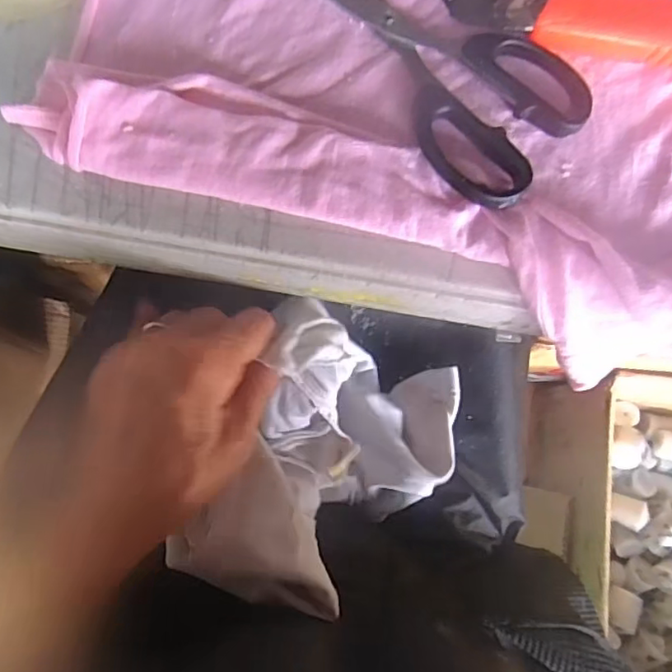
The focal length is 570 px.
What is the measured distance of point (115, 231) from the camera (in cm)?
24.1

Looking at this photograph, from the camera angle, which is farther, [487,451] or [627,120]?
[487,451]

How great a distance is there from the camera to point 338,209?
242mm

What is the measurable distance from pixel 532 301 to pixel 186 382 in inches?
5.92

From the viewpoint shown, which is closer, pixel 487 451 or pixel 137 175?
pixel 137 175

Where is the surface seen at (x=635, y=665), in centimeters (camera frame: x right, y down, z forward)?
(33.6, 37.2, 65.4)

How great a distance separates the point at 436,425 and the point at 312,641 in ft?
0.533

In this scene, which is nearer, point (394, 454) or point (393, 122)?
point (393, 122)

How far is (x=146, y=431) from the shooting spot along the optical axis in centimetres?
21.9

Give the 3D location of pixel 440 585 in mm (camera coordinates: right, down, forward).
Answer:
(65, 158, 362)

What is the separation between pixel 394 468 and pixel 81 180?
23.8 cm

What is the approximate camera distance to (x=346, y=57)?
256 millimetres

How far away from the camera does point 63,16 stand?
0.247 metres

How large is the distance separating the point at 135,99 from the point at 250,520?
0.197 m

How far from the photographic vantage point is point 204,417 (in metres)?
0.229

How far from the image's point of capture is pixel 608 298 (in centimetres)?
25.0

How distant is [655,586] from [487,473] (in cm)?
45.4

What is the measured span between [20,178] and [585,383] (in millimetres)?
273

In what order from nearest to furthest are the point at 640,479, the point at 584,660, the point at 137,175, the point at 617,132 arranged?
1. the point at 137,175
2. the point at 617,132
3. the point at 584,660
4. the point at 640,479

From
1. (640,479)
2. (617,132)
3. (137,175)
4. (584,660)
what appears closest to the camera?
(137,175)

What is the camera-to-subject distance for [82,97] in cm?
21.7

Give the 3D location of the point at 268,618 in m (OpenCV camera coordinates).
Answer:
(-0.033, 0.136, 0.269)

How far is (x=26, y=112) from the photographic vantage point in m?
0.227
